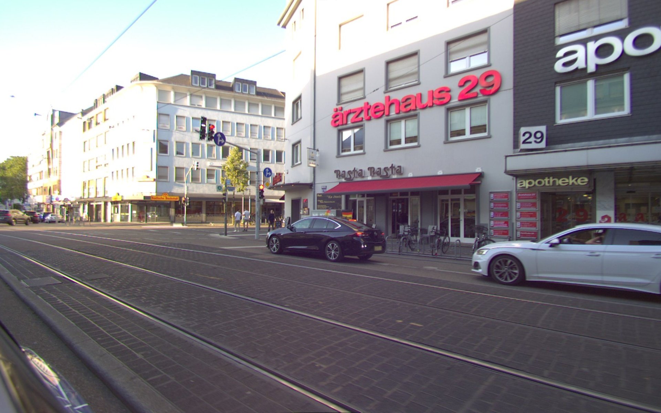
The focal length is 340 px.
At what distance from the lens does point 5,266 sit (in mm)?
8876

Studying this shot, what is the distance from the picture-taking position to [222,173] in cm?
4412

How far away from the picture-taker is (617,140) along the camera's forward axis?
474 inches

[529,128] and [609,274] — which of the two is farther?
[529,128]

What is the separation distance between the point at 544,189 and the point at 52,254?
714 inches

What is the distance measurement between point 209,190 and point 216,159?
3.90 m

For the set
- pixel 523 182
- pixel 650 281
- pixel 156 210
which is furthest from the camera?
pixel 156 210

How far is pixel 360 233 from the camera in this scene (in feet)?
34.2

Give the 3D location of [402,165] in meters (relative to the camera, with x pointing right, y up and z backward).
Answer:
(3.98, 1.97, -17.64)

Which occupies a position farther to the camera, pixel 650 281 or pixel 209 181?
pixel 209 181

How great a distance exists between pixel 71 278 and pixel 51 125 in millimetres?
78731

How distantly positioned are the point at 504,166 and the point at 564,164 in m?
2.83

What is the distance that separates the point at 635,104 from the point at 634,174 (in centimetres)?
293

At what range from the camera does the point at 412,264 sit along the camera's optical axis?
35.8 feet

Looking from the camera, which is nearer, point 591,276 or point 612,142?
point 591,276

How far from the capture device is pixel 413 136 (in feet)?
57.7

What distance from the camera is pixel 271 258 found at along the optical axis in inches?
422

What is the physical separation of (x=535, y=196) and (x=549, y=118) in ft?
9.74

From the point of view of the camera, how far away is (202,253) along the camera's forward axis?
12.2m

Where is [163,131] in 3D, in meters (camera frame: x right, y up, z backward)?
(-19.42, 8.55, -41.14)

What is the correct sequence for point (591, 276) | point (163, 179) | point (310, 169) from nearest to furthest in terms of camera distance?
1. point (591, 276)
2. point (310, 169)
3. point (163, 179)

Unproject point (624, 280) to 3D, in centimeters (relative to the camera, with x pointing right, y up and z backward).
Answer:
(533, -130, -612)

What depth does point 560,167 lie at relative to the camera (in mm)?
11866
